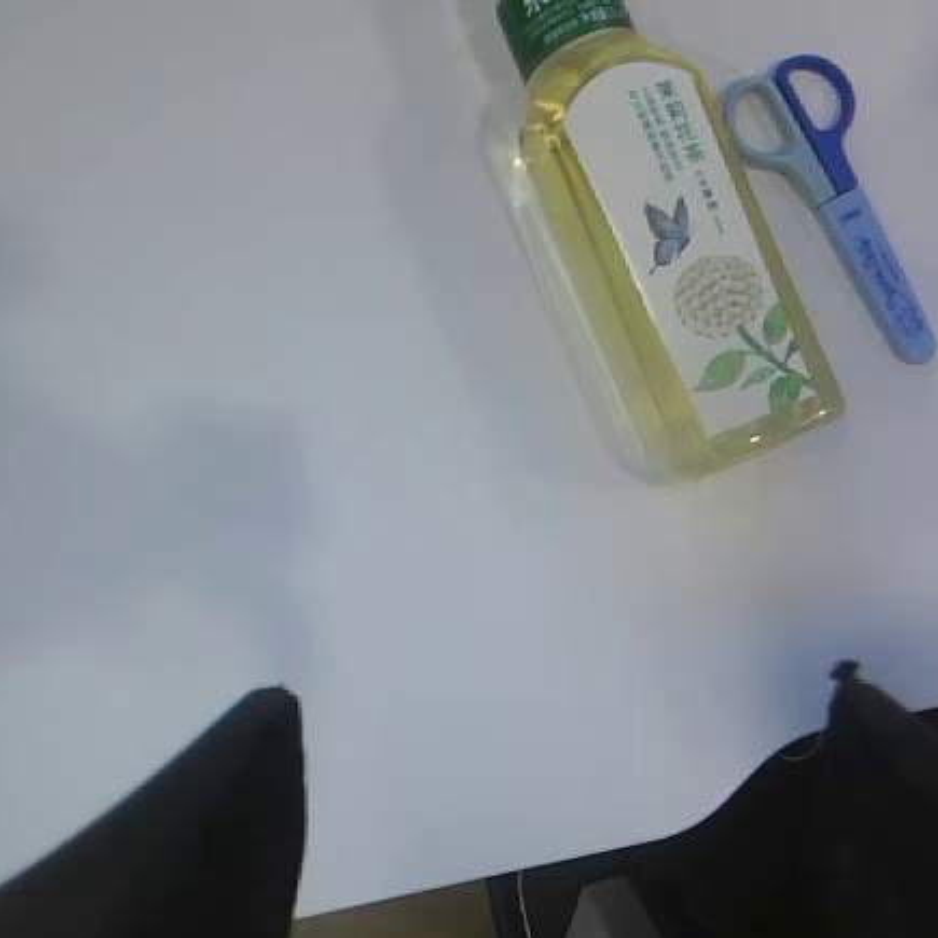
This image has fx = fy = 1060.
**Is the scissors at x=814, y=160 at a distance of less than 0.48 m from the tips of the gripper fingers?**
yes

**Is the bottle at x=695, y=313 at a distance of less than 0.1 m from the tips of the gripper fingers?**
no

